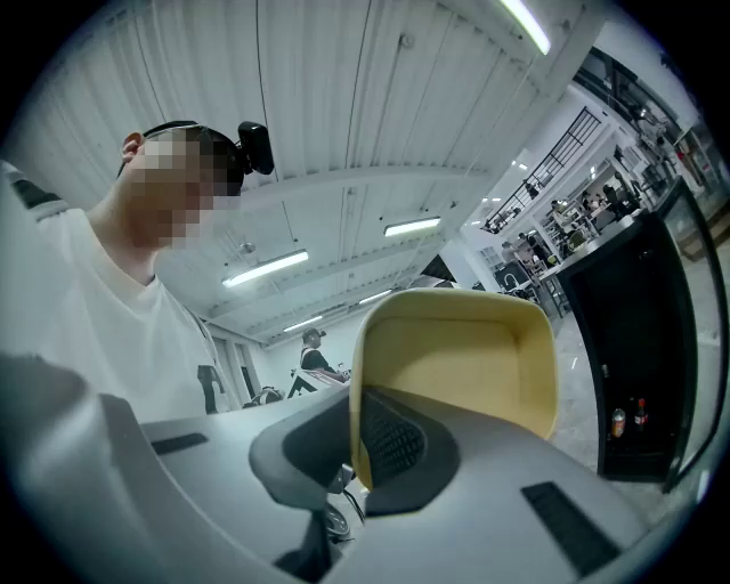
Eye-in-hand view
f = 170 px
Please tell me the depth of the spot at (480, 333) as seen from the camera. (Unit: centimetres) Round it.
14 cm
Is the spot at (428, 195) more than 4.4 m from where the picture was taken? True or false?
false
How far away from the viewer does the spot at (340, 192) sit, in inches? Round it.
74 in
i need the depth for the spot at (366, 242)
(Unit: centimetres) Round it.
309 cm
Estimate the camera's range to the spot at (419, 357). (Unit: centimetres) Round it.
13 cm
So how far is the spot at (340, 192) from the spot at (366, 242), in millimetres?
1275 mm
